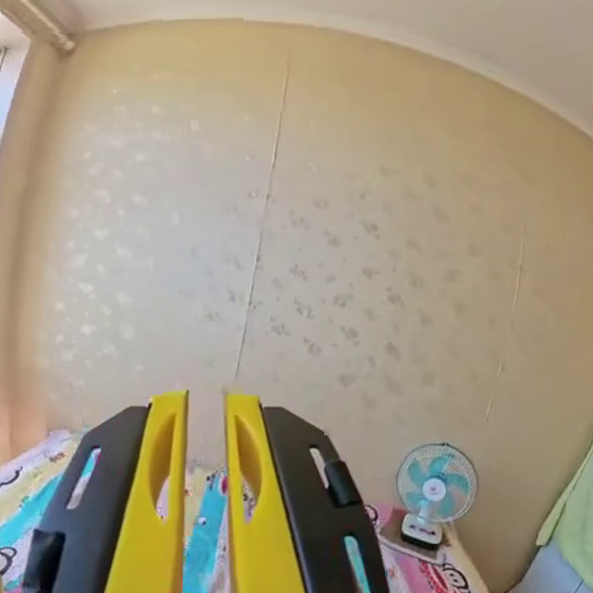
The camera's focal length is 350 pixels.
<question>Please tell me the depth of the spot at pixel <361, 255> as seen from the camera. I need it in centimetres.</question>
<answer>167 cm.</answer>
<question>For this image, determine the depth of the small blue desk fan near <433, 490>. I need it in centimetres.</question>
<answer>Its depth is about 136 cm.</answer>
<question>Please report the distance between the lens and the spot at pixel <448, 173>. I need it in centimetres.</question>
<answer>I'd say 173 cm.</answer>
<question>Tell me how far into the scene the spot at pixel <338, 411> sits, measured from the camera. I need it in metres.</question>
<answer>The spot at pixel <338, 411> sits about 1.61 m away.</answer>
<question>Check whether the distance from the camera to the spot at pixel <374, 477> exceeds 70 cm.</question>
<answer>yes</answer>
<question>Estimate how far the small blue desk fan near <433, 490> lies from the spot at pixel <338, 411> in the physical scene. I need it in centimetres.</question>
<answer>56 cm</answer>
